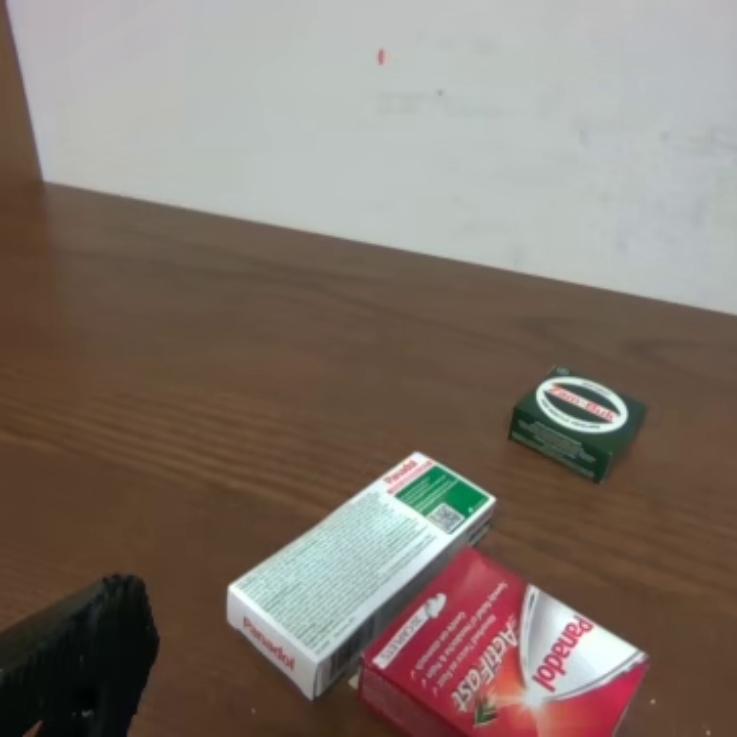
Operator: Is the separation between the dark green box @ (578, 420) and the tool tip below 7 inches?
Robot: No
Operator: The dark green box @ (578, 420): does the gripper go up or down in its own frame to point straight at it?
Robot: Down
